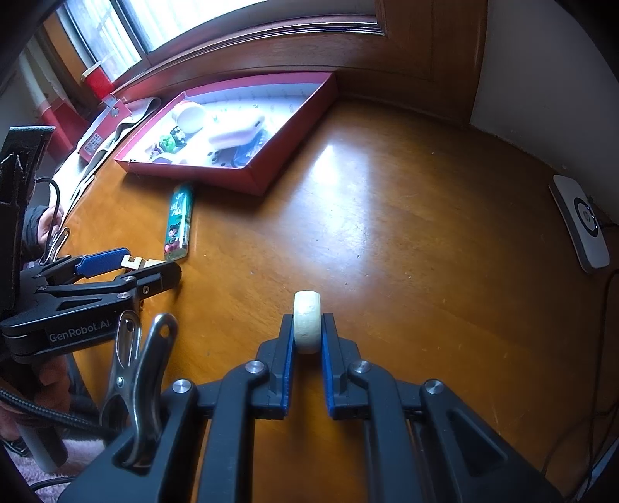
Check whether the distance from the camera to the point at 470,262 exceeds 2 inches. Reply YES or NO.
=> YES
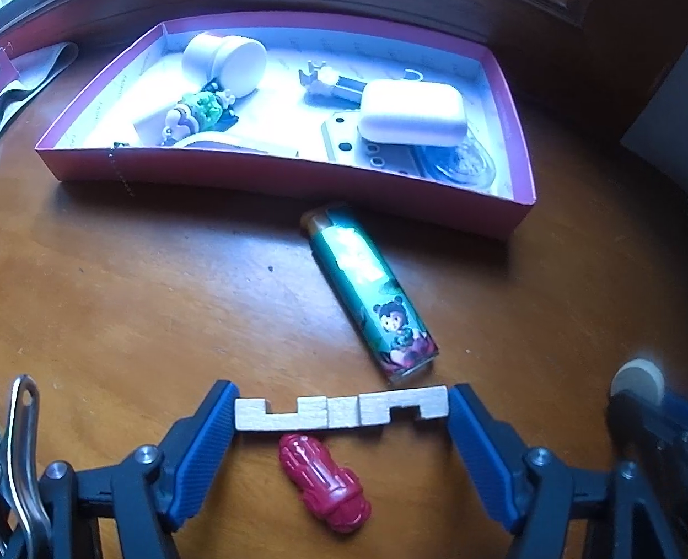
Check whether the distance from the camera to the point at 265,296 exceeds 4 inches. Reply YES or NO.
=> YES
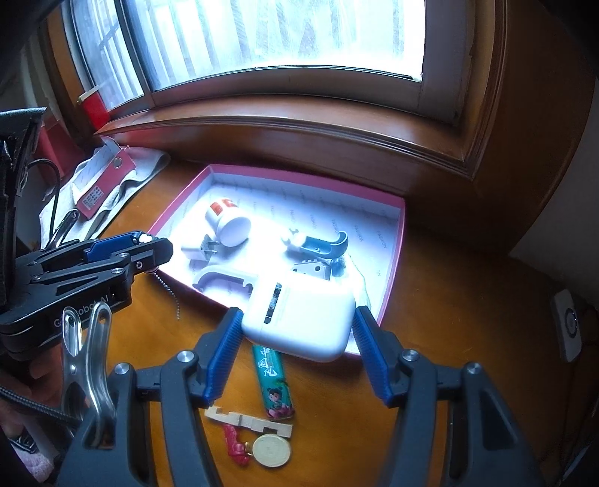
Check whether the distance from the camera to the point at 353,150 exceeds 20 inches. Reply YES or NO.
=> NO
